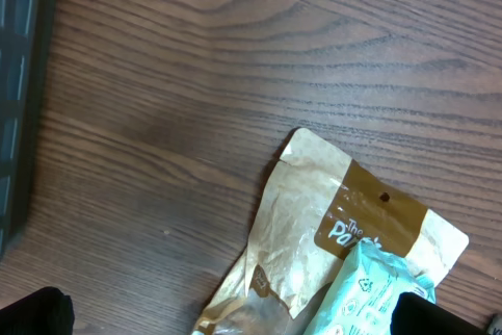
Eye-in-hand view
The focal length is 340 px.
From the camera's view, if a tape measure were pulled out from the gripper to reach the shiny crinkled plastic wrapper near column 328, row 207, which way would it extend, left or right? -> right
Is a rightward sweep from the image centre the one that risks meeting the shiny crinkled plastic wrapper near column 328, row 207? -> yes
